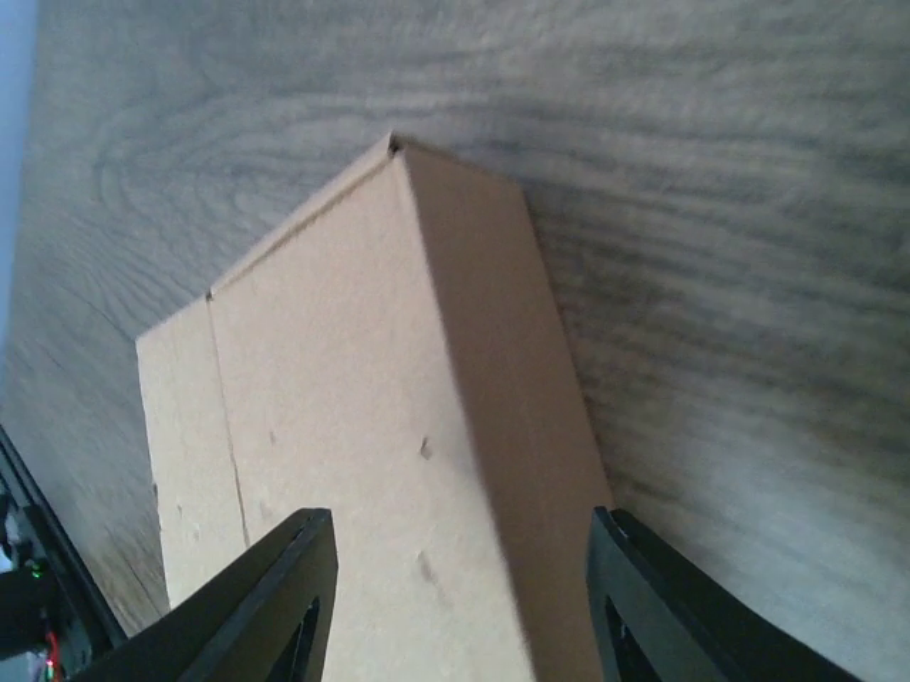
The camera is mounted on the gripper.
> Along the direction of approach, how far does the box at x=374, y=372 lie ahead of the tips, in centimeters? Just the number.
4.2
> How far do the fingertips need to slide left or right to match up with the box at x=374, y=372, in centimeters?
2.0 to the left
